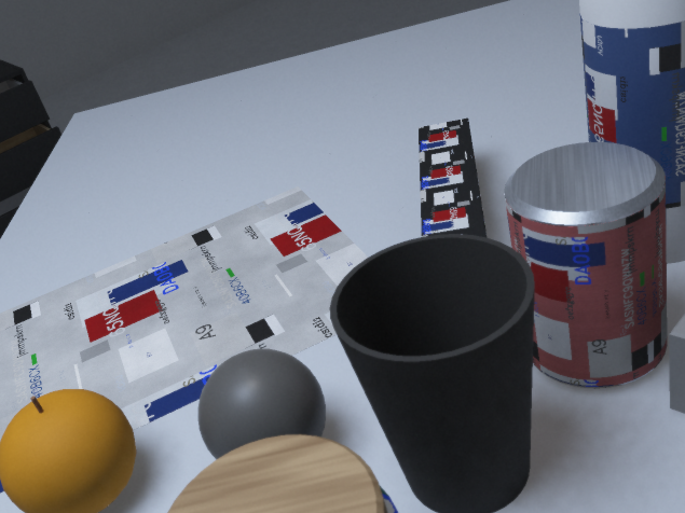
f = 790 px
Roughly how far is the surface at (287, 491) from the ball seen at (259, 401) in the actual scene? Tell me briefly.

Around 11.1 cm, point to point.

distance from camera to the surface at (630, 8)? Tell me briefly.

Approximately 40.6 cm.

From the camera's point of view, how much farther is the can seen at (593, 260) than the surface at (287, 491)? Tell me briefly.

9.5 cm more distance.

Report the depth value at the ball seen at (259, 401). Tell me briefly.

37.9 cm.

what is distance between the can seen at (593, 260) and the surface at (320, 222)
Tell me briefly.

Somewhere around 29.3 cm.

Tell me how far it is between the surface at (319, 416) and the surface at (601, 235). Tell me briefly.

Somewhere around 16.2 cm.

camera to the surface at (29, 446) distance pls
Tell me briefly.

38.8 cm, roughly.

